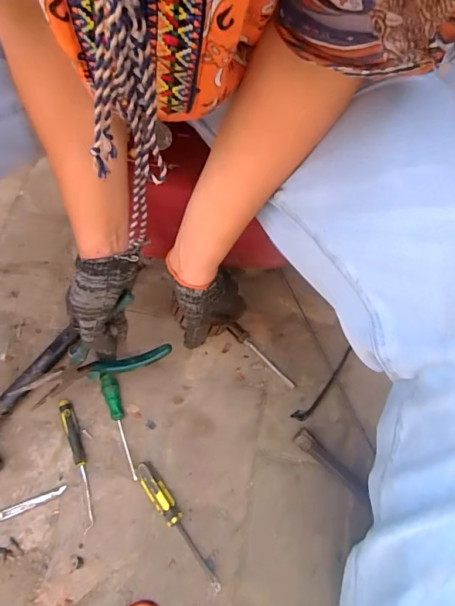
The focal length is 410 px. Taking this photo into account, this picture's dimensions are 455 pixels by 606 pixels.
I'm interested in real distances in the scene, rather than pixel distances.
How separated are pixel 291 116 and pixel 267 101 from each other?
0.070ft

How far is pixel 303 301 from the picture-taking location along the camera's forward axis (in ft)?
2.10

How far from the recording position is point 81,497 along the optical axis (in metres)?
0.52

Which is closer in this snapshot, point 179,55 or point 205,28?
point 205,28

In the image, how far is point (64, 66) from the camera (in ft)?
1.03

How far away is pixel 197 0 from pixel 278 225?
0.725 ft

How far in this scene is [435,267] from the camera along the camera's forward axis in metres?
0.25

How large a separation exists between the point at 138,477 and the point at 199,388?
13.9 centimetres

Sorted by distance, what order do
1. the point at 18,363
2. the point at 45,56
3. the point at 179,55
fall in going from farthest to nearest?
the point at 18,363 > the point at 45,56 > the point at 179,55

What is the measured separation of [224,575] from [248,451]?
0.469ft

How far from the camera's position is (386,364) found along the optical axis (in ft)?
0.94

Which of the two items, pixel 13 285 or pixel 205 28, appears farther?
pixel 13 285

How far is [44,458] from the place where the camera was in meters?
0.54

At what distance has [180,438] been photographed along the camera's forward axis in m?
0.55

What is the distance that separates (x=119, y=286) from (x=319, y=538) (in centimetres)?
38.4

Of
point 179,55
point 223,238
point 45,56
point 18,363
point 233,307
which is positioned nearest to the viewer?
point 179,55

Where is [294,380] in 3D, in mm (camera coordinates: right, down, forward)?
(97, 112, 594)

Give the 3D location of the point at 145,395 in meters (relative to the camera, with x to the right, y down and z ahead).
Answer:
(-0.115, 0.130, 0.575)

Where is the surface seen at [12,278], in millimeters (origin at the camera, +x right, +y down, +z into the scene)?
(-342, -39, 653)

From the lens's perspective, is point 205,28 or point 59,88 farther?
point 59,88

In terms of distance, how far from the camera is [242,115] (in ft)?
1.08

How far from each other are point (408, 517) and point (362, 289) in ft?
0.55

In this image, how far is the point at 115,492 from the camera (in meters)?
0.53
